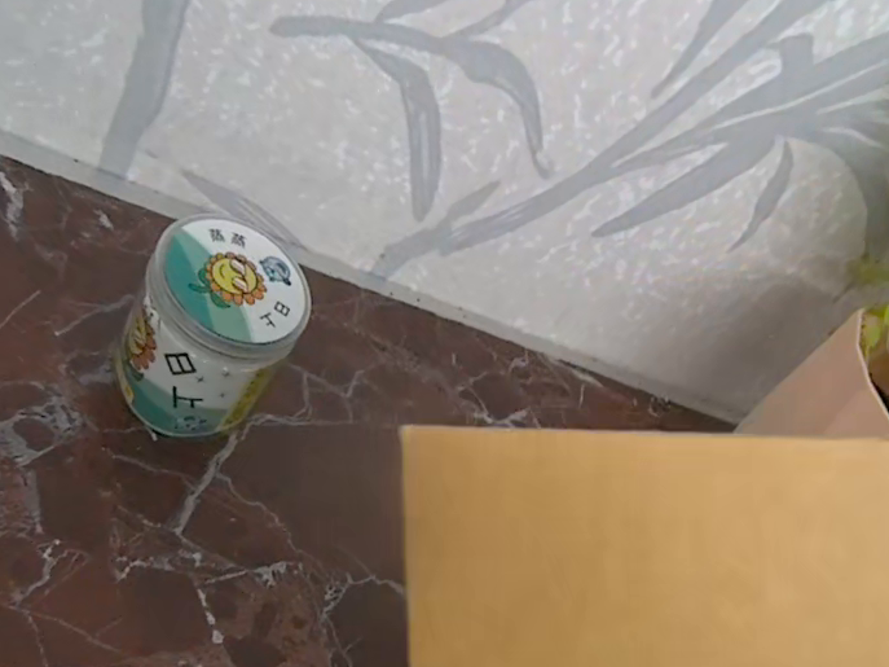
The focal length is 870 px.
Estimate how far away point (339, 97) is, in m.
0.56
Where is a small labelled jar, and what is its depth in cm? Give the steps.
Pixel: (219, 320)
Endpoints: (169, 436), (254, 229)
Apparent size = √((254 - 169)² + (436 - 229)²) = 224 px
Actual size ≈ 11.4 cm
Depth = focal length · actual size / apparent size = 870 · 11.4 / 224 = 44.3 cm
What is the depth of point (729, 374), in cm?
79.4
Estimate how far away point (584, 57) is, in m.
0.56
